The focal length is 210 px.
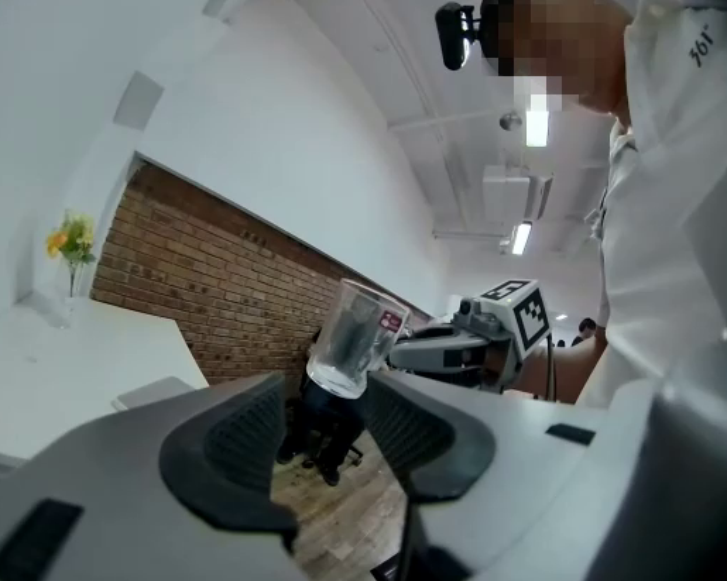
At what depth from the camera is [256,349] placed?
1365 mm

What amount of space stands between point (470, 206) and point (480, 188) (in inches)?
18.43

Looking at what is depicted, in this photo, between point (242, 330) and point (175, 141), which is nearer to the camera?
point (175, 141)

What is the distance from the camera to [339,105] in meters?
1.338

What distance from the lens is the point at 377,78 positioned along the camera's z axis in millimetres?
1417

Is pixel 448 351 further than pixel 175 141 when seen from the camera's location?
No

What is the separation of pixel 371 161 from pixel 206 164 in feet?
4.875

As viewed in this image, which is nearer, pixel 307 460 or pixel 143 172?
pixel 143 172

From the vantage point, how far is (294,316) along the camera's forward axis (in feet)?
5.269

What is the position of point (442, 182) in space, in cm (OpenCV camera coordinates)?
(111.1, -144.2, 266.9)

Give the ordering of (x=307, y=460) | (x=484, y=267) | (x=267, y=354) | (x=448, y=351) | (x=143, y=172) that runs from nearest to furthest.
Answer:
(x=448, y=351), (x=143, y=172), (x=307, y=460), (x=267, y=354), (x=484, y=267)

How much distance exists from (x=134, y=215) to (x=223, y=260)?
1.758ft

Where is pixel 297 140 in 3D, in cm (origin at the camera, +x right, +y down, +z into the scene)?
(-39.8, -96.5, 112.8)

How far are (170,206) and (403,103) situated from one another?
7.097ft

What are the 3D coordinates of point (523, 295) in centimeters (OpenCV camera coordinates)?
(16.3, 0.7, 19.9)

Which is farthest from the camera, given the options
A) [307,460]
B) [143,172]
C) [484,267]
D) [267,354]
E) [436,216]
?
[484,267]

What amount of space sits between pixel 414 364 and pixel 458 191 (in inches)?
132.59

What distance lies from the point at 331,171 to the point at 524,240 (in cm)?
316.7

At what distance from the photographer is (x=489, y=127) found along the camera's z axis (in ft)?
5.903

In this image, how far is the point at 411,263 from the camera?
3015 mm

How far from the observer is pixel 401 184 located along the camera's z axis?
2.367 meters

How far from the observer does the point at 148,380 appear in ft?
1.101

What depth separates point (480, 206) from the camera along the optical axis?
3.156 m
